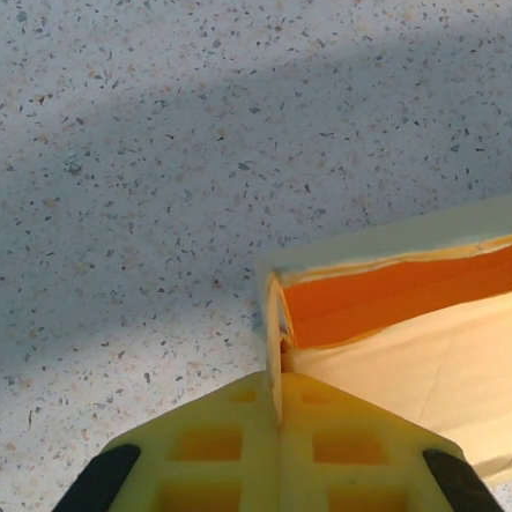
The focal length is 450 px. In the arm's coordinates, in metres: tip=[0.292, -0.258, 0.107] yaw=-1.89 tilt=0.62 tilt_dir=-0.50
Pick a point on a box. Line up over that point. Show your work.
Box: at (483, 340)
Going straight down, the gripper lands at: (253, 346)
Error right in the picture ~ 0.077 m
Error up in the picture ~ 0.005 m
Picture right, in the arm's axes = (cos(yaw), sin(yaw)) = (cos(-1.89), sin(-1.89)) = (-0.314, -0.949)
Picture up, in the arm's axes = (-sin(yaw), cos(yaw)) = (0.949, -0.314)
Move = error right * picture right + error up * picture up = 0.077 * (-0.314, -0.949) + 0.005 * (0.949, -0.314) = (-0.019, -0.075) m
New position = tip + move = (0.292, -0.258) + (-0.019, -0.075) = (0.273, -0.333) m
Length of the move = sqrt((-0.019)**2 + (-0.075)**2) = 0.077 m
Lined up to begin with (within 0.02 m)? 0.077 >= 0.02, so no
